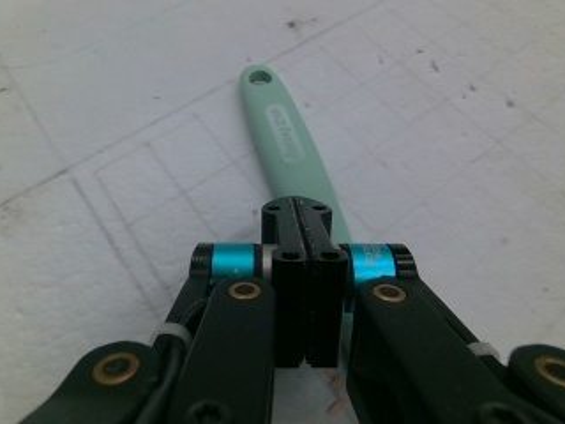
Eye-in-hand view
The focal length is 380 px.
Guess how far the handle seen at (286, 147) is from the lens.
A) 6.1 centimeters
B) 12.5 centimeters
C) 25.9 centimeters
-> B
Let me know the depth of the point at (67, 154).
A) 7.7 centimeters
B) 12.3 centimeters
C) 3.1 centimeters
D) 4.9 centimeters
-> B
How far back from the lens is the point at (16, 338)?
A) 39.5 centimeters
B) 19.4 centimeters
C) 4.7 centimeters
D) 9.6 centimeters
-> D
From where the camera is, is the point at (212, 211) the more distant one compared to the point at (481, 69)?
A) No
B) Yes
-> A
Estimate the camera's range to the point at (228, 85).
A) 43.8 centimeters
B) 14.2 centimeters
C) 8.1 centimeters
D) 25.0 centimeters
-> B
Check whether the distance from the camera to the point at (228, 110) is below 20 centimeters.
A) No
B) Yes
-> B
